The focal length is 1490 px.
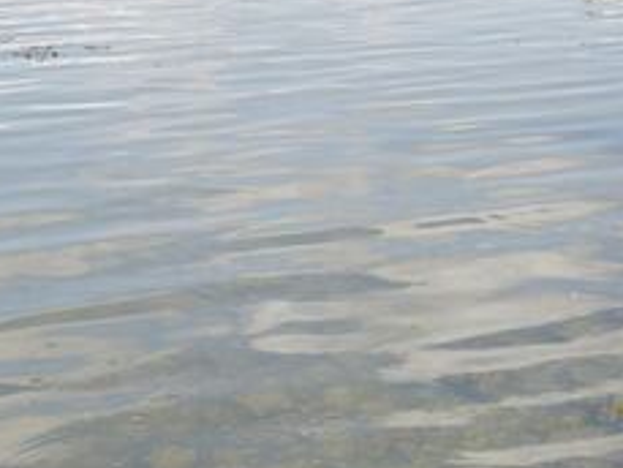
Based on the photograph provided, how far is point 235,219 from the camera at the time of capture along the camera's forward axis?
6517 millimetres

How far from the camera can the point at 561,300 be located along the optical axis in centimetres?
521

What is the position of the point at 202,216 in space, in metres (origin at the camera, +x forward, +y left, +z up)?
(6.59, 0.48, 0.08)

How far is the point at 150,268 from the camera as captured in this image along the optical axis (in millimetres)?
5827

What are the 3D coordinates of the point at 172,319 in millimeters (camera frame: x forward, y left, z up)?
(5193, 478, -294)

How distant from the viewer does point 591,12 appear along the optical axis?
42.4 ft

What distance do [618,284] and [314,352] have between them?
4.09ft

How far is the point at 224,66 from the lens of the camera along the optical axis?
1072cm

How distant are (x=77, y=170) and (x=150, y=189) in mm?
666

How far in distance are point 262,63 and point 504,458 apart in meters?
7.18

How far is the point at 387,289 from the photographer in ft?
17.8

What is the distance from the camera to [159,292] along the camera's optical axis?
551cm

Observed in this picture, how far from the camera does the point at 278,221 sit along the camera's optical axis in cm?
644

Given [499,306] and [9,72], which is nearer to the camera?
[499,306]

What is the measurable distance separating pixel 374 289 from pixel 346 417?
1.24 metres

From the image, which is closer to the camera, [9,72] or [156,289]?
[156,289]

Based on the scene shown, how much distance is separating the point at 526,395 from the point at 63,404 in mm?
1361

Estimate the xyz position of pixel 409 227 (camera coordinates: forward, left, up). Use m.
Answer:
(6.27, -0.41, 0.03)

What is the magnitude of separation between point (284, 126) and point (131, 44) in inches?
147

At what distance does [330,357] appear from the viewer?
4752 mm
